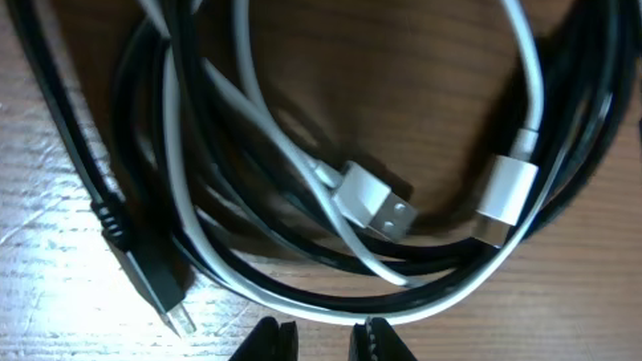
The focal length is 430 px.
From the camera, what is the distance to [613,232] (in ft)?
0.53

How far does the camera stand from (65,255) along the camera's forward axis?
106 mm

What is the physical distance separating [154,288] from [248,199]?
33mm

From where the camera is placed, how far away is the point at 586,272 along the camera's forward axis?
0.545 ft

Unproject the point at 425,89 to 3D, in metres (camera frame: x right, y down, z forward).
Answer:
(0.028, -0.024, 0.115)

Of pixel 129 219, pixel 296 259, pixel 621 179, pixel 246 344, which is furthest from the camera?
pixel 621 179

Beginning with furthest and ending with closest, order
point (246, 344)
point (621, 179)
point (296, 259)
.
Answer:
point (621, 179), point (296, 259), point (246, 344)

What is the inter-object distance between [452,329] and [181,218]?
0.359 feet

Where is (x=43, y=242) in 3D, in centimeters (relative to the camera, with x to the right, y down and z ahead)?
(-6.7, 1.5, 10.3)

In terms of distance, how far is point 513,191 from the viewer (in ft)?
0.36

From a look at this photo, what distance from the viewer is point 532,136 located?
113 millimetres

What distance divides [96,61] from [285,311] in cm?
7.4

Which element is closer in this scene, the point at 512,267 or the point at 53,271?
the point at 53,271

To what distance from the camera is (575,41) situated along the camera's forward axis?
0.12 metres

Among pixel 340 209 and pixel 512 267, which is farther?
pixel 512 267

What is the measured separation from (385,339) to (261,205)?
48 mm

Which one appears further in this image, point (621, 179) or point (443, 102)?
point (621, 179)

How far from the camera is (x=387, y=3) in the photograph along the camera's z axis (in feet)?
0.34

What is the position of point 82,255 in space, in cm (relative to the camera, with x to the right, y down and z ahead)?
(-6.0, 1.9, 10.8)

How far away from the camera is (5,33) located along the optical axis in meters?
0.09

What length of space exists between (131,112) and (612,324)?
8.16 inches

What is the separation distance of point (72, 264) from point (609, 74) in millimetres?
148

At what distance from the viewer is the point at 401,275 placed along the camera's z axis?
11.6cm
